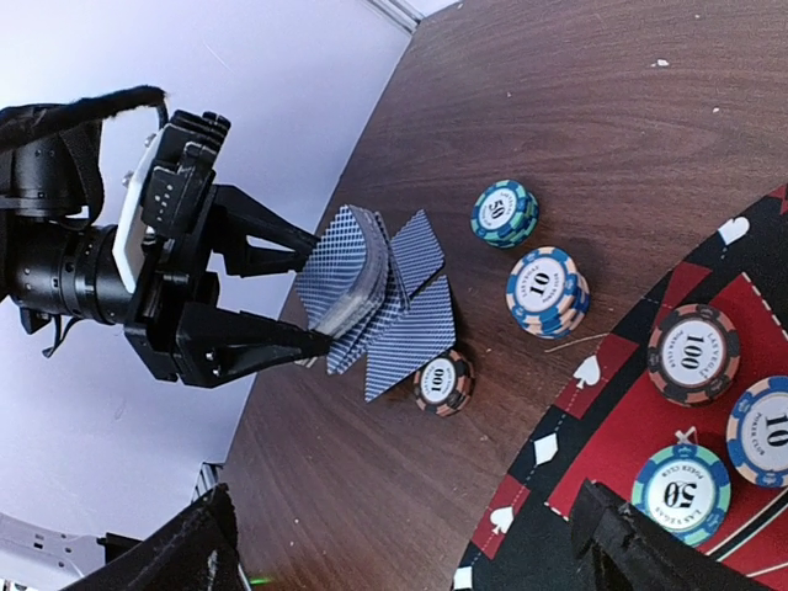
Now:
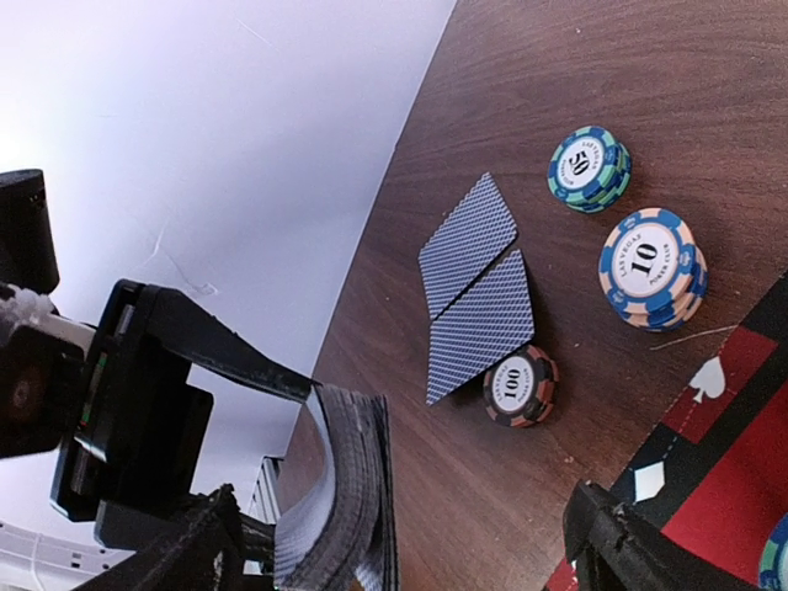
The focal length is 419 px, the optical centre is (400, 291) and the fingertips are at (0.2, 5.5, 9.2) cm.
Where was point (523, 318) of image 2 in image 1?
[447, 329]
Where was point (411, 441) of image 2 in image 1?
[351, 435]
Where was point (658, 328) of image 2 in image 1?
[550, 335]
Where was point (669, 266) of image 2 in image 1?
[557, 289]
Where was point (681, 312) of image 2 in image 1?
[566, 323]
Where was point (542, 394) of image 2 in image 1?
[461, 387]
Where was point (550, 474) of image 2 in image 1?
[470, 450]
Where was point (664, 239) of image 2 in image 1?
[555, 270]
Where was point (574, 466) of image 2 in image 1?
[488, 442]
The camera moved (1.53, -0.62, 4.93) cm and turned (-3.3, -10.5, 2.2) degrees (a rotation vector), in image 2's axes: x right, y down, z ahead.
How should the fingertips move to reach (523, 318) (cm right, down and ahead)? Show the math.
Same point in image 1: (447, 329)
Lens distortion: small
With the camera's turn undone = (447, 329) rotated by (3.3, 10.5, -2.2) degrees = (528, 302)
Parallax in y = 302 - 318 = -16 px
Pixels from centre = 302 - 291 = 11 px
Depth = (focal length × move down - pixels from centre × move ahead) / parallax = (419 × (-0.62) - 11 × 4.93) / (-16) = (-259.78 - 54.23) / (-16) = -314.01 / (-16) = 19.6 cm
Right of the camera ≈ 6.0 cm
Down from the camera ≈ 1.3 cm
Offset = (right, down, depth) - fingertips = (6.0, 1.3, 19.6) - (0.2, 5.5, 9.2) = (5.8, -4.2, 10.4) cm
Between the fingers? no
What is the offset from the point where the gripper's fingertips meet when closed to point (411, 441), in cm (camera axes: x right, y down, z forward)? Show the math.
Same point in image 1: (351, 435)
Lens distortion: small
With the camera's turn undone = (351, 435) rotated by (3.3, 10.5, -2.2) degrees = (433, 408)
Parallax in y = 408 - 441 = -33 px
Pixels from centre = 408 - 291 = 117 px
Depth = (focal length × move down - pixels from centre × move ahead) / parallax = (419 × (-0.62) - 117 × 4.93) / (-33) = (-259.78 - 576.81) / (-33) = -836.59 / (-33) = 25.4 cm
Right of the camera ≈ 0.7 cm
Down from the camera ≈ 9.5 cm
Offset = (right, down, depth) - fingertips = (0.7, 9.5, 25.4) - (0.2, 5.5, 9.2) = (0.5, 4.0, 16.2) cm
Between the fingers? no
